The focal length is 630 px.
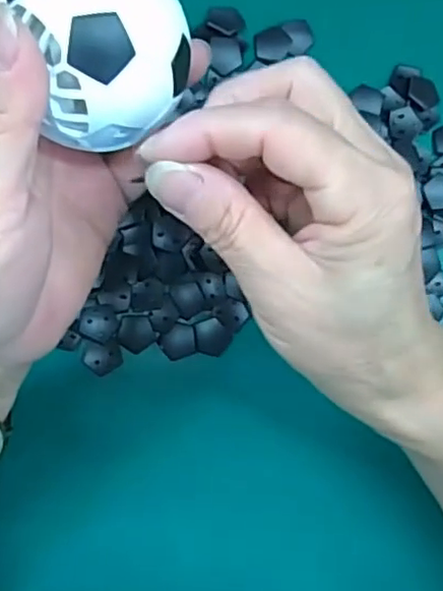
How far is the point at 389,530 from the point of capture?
30.4 cm

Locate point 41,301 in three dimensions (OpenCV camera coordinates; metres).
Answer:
(-0.064, 0.002, 0.223)

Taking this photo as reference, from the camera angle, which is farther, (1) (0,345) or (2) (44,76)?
(1) (0,345)

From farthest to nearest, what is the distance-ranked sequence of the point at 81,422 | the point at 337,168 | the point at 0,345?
1. the point at 81,422
2. the point at 0,345
3. the point at 337,168

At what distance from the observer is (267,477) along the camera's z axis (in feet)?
1.038

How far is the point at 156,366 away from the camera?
1.024 feet

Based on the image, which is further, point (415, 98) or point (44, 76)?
point (415, 98)

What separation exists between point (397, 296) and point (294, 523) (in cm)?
17.0

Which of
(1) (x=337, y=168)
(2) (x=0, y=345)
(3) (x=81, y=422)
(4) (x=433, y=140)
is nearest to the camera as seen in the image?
(1) (x=337, y=168)

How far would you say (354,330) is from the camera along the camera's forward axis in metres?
0.191

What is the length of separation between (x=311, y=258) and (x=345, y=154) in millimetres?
33

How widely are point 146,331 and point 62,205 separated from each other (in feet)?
0.316

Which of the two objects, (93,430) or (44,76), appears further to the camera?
(93,430)

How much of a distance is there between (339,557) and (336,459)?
49 millimetres

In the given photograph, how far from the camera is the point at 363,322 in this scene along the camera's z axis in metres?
0.190

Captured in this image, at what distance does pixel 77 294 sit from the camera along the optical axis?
0.238 meters

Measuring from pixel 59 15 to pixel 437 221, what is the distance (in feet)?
0.721

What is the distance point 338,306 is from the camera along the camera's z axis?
188 mm

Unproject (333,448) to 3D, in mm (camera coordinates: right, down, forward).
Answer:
(56, 76, 312)

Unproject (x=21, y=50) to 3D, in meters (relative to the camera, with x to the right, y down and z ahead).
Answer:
(-0.055, -0.068, 0.175)

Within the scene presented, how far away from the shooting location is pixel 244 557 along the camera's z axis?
31.6 centimetres

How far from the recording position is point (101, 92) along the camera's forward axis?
0.624 feet

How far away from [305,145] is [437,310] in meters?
0.180
